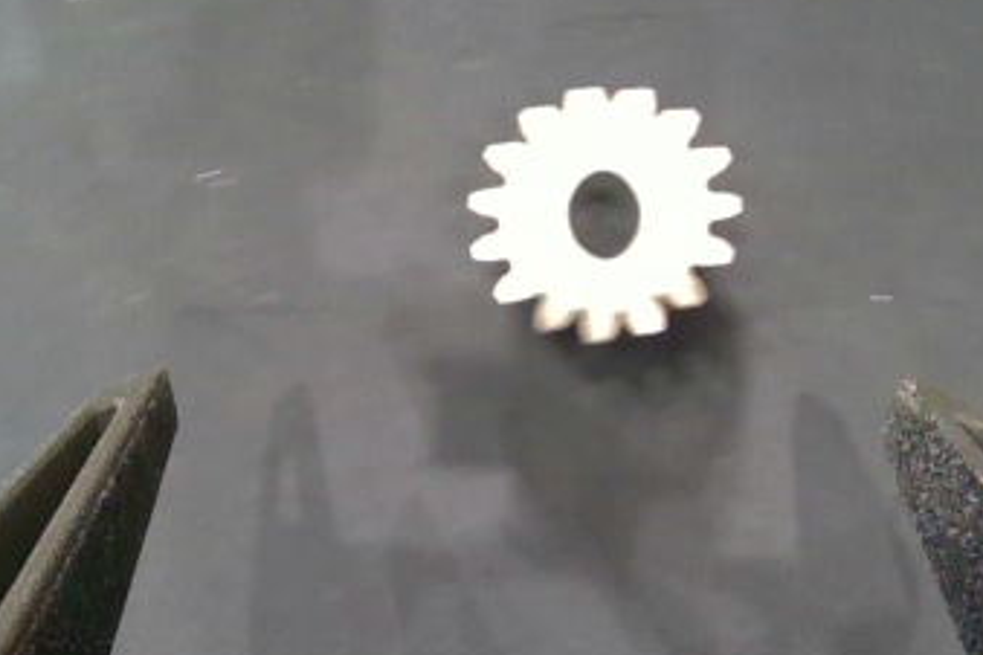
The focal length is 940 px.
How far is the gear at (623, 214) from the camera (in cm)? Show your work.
Actual size ≈ 4.3 cm
Edges: (477, 214), (737, 214)
Size in the image = 737 − 477 = 260 px
Distance = focal length × actual size ÷ size in the image = 940 × 4.3 ÷ 260 = 15.5 cm
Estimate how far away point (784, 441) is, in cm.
18.4
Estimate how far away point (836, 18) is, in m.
0.174
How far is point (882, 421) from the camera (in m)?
0.182
